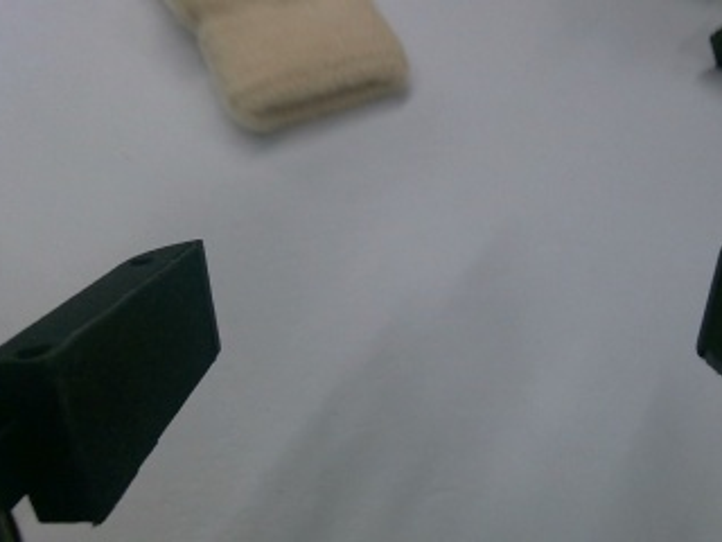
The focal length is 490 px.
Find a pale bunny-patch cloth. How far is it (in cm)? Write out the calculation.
Location: (305, 57)
Edge pixels: (208, 65), (407, 65)
Apparent size = 407 - 208 = 199 px
Real size ≈ 7.8 cm
Depth = focal length · real size / apparent size = 490 · 7.8 / 199 = 19.2 cm
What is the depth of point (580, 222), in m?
0.19
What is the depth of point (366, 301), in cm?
16.8
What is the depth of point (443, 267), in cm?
17.6
